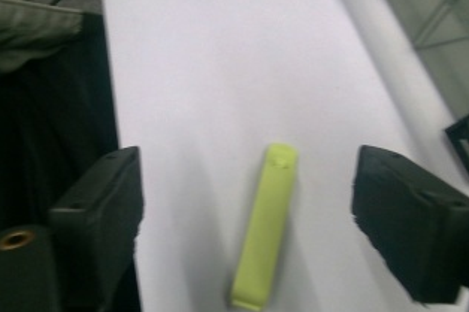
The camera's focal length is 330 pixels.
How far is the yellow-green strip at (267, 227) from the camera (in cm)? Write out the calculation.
True span ≈ 1.4 cm
Endpoints: (248, 222), (282, 231)
Apparent span = √((282 - 248)² + (231 - 222)²) = 35 px
Depth = focal length · true span / apparent span = 330 · 1.4 / 35 = 13.2 cm
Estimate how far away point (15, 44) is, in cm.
23.8
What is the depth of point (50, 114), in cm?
24.4
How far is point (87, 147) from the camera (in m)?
0.237
